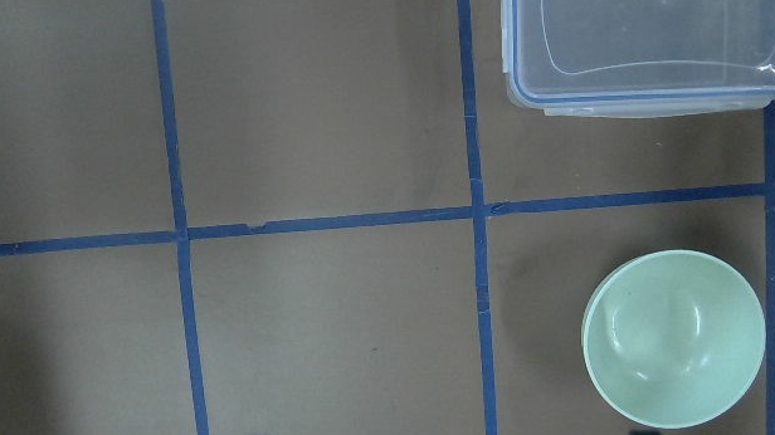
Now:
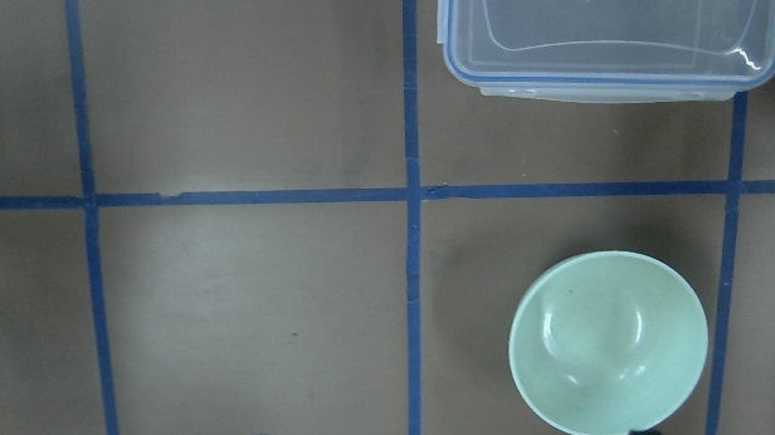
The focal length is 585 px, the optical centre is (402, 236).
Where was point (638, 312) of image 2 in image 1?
[696, 308]
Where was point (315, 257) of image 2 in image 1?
[390, 275]
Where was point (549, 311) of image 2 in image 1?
[612, 312]
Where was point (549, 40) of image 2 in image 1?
[602, 65]
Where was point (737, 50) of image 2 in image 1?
[768, 65]
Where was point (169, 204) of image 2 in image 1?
[254, 233]
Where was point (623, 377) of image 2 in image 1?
[688, 370]
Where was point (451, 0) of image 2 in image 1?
[516, 34]
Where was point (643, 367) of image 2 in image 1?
[706, 359]
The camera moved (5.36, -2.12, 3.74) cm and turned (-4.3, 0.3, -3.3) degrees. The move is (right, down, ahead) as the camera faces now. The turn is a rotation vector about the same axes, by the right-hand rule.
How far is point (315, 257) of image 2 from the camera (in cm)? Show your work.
Match in image 1: (390, 275)
Lens distortion: small
Corrected for the turn = (390, 275) rotated by (4.3, -0.3, 3.3) degrees = (386, 230)
Disparity in x = 386 − 315 = 71 px
Pixels from centre = 386 − 402 = -16 px
Depth = (focal length × move right − pixels from centre × move ahead) / disparity = (585 × 5.36 − (-16) × 3.74) / 71 = (3135.6 − (-59.84)) / 71 = 3195.44 / 71 = 45.0 cm
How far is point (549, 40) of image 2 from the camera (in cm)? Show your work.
Match in image 1: (602, 65)
Lens distortion: small
Corrected for the turn = (602, 65) rotated by (4.3, -0.3, 3.3) degrees = (614, 29)
Disparity in x = 614 − 549 = 65 px
Pixels from centre = 614 − 402 = 212 px
Depth = (focal length × move right − pixels from centre × move ahead) / disparity = (585 × 5.36 − 212 × 3.74) / 65 = (3135.6 − 792.88) / 65 = 2342.72 / 65 = 36.0 cm
